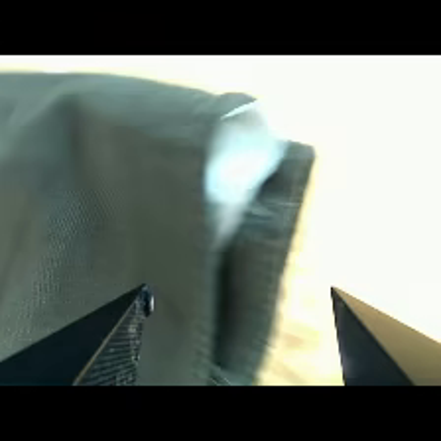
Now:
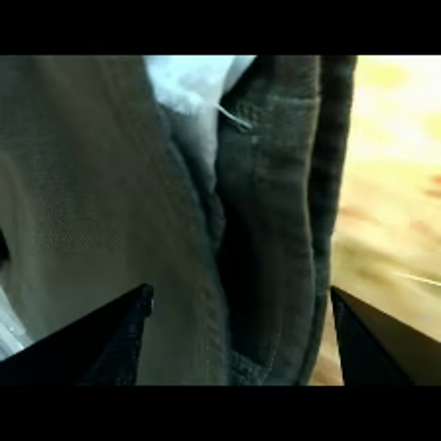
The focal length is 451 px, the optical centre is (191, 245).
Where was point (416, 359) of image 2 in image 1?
on the gripper
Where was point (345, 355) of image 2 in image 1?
on the gripper
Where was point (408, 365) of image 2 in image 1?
on the gripper
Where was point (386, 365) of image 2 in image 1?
on the gripper
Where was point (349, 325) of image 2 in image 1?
on the gripper
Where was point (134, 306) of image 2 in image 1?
on the gripper
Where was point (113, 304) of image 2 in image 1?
on the gripper
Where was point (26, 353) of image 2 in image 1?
on the gripper
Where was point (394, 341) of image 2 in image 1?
on the gripper
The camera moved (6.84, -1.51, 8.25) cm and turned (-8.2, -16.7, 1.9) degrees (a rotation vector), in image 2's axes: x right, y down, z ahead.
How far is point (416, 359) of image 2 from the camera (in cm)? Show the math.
Match in image 1: it moves with the camera, so can't triangulate
Estimated depth ≈ 11.0 cm
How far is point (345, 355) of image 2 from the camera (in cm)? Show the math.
Match in image 1: it moves with the camera, so can't triangulate
Estimated depth ≈ 14.7 cm
